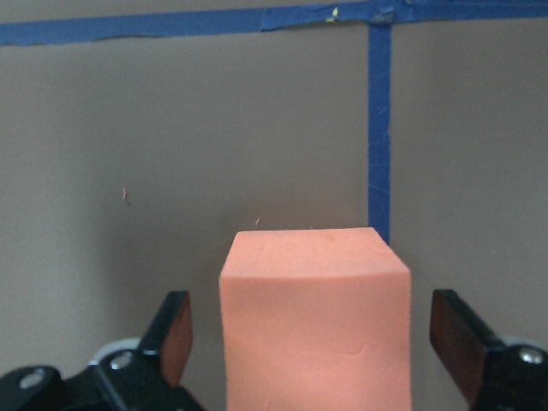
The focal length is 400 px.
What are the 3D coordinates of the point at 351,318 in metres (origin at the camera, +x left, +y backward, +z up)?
(-0.021, -0.113, -0.032)

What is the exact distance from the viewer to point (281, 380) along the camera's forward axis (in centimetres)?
11.3

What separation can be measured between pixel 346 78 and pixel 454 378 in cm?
10.9

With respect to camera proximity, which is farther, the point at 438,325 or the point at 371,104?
the point at 371,104

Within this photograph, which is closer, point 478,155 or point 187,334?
point 187,334

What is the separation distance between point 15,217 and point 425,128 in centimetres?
16.6

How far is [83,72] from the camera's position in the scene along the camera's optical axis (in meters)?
0.15

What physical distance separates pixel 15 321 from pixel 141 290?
55 millimetres

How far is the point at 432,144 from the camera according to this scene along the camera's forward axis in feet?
0.51

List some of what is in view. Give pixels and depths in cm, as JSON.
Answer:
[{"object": "orange block", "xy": [314, 321], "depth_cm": 11.3}]

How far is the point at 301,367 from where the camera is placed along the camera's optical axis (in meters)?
0.11

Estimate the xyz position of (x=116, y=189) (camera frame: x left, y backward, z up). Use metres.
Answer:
(0.064, -0.157, 0.006)

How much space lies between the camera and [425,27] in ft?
0.49

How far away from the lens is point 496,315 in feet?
0.54

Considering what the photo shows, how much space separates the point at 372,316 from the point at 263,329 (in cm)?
3.1

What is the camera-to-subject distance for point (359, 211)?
15.8 cm

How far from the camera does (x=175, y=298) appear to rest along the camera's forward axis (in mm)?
132

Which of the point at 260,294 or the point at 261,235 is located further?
the point at 261,235
